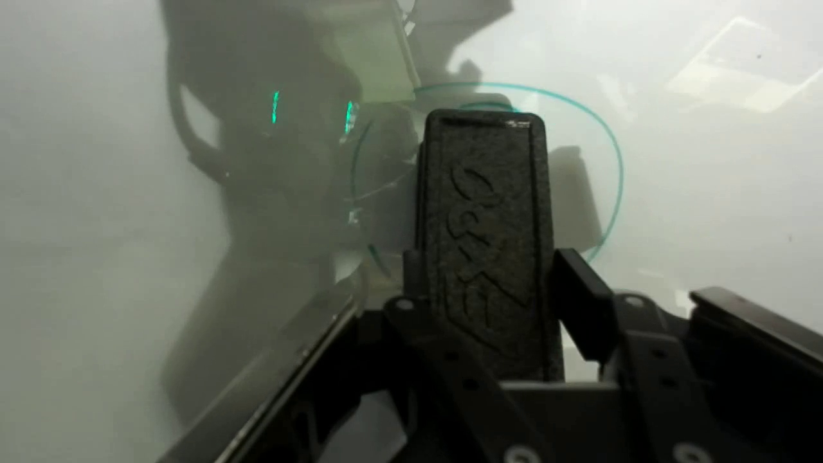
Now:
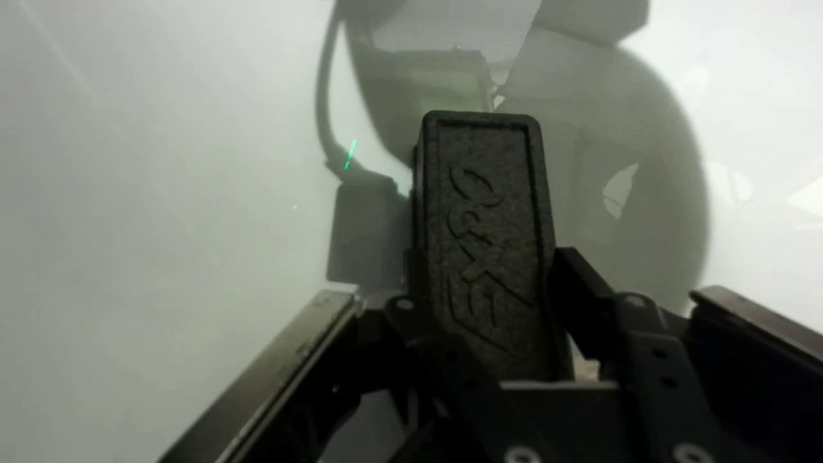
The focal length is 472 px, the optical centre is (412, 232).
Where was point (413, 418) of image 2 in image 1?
on the gripper
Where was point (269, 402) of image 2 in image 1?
on the gripper
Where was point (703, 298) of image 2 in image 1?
on the gripper
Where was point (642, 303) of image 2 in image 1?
on the gripper
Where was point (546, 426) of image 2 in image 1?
on the gripper
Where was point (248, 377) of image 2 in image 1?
on the gripper
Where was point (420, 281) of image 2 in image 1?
on the gripper
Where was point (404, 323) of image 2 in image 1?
on the gripper
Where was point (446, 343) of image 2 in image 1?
on the gripper
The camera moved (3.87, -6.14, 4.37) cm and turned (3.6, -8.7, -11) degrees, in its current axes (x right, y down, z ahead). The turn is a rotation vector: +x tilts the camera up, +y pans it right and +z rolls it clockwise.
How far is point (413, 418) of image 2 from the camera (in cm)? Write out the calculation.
Match in image 1: it moves with the camera, so can't triangulate
Estimated depth ≈ 10.3 cm
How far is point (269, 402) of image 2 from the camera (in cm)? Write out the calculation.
Match in image 1: it moves with the camera, so can't triangulate
Estimated depth ≈ 8.7 cm
